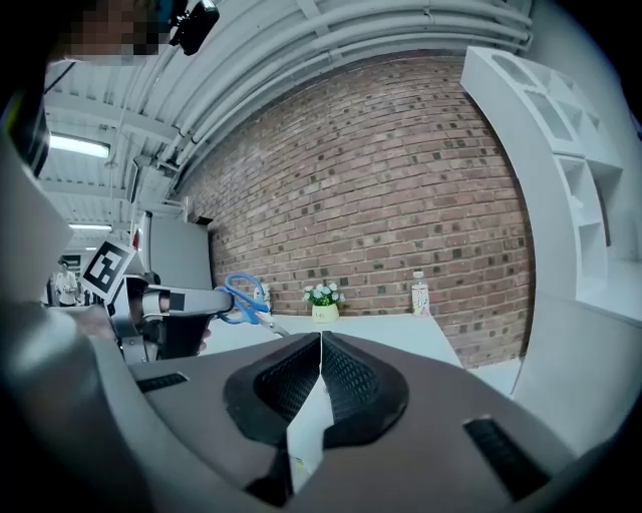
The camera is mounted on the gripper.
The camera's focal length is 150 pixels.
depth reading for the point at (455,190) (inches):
20.1
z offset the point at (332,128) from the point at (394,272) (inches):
3.8
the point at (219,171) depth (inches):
46.9
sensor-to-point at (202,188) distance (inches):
52.7
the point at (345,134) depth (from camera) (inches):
27.7
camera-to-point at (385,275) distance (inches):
25.6
